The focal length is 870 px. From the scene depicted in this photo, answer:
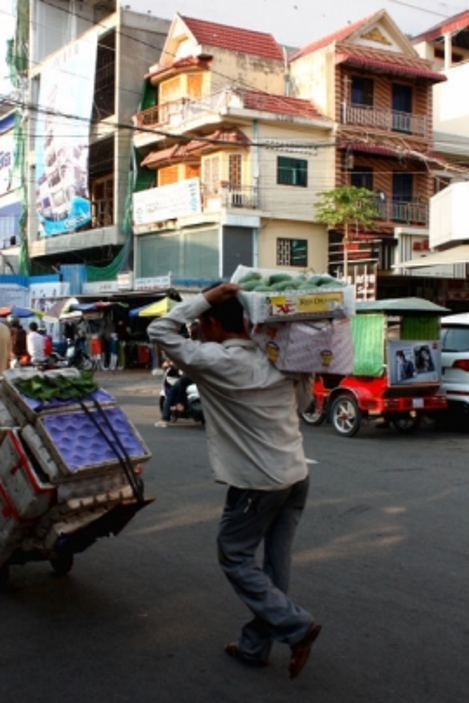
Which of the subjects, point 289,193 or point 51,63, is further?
point 51,63

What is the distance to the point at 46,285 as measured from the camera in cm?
3812

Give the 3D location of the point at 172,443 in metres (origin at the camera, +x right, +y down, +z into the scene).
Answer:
(-0.86, 1.28, 12.06)

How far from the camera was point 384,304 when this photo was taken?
1289 centimetres

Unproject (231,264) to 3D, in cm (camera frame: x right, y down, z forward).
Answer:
(-10, -321, 3203)

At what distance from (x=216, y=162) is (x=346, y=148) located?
5.33 meters

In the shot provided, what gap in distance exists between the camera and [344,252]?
3171 cm

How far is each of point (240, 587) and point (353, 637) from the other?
886 millimetres

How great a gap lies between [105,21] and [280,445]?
37.2 meters

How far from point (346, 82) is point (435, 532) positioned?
99.9 ft

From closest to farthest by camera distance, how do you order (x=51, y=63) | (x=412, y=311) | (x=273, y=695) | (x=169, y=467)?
(x=273, y=695) < (x=169, y=467) < (x=412, y=311) < (x=51, y=63)

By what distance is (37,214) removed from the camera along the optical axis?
1685 inches

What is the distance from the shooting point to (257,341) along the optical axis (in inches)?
157

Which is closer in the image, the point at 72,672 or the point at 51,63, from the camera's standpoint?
the point at 72,672

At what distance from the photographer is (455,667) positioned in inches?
165

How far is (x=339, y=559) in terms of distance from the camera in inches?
239

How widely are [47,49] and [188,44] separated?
1175cm

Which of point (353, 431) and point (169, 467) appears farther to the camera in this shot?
point (353, 431)

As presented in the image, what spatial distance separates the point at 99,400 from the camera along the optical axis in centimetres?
484

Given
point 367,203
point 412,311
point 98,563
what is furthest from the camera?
point 367,203

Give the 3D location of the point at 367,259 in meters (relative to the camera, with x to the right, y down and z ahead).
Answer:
(4.86, -3.38, 32.10)

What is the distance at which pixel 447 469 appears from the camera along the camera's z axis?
402 inches

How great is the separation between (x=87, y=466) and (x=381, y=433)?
975 centimetres
